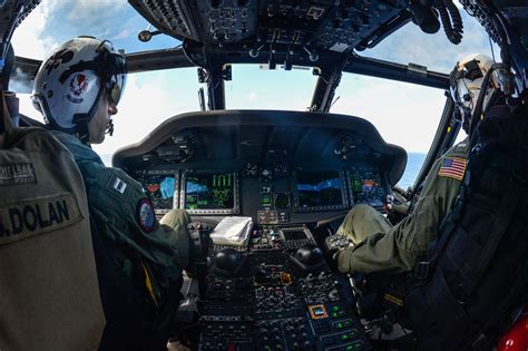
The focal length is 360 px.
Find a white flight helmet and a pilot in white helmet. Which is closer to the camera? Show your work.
White flight helmet: at (78, 83), depth: about 105.6 cm
Pilot in white helmet: at (433, 193), depth: about 118.3 cm
Compare the depths: 105.6 < 118.3
Closer to the camera: white flight helmet
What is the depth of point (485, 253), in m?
0.88
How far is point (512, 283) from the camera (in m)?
0.85
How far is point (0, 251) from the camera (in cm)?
58.7
